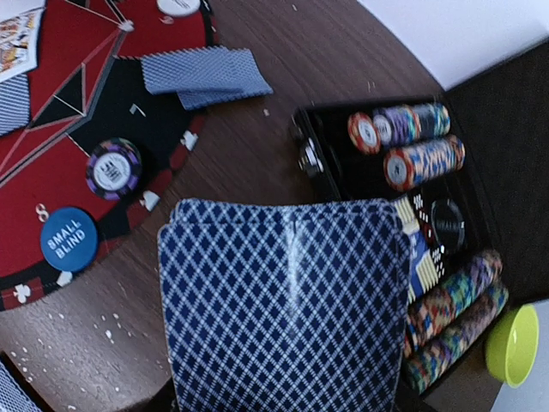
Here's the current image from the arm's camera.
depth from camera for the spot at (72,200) 18 cm
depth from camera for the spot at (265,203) 24 cm
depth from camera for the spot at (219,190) 23 cm
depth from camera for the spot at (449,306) 23 cm
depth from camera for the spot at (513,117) 25 cm
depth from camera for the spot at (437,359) 21 cm
